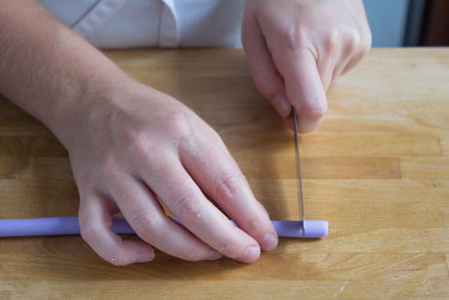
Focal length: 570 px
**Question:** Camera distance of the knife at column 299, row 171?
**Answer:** 422 millimetres

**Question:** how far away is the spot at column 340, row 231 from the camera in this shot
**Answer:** 396 millimetres

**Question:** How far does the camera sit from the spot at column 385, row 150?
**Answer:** 440 millimetres

